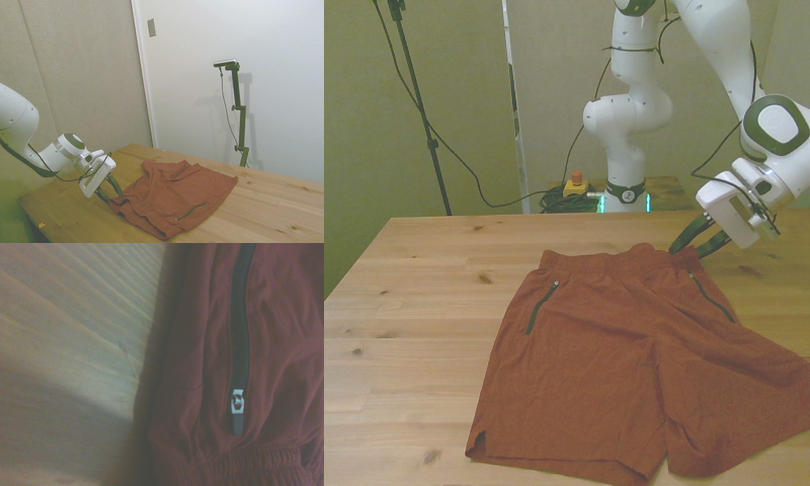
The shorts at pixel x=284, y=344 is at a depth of 0.150 m.
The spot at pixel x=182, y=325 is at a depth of 0.120 m.
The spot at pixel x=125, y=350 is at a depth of 0.112 m.
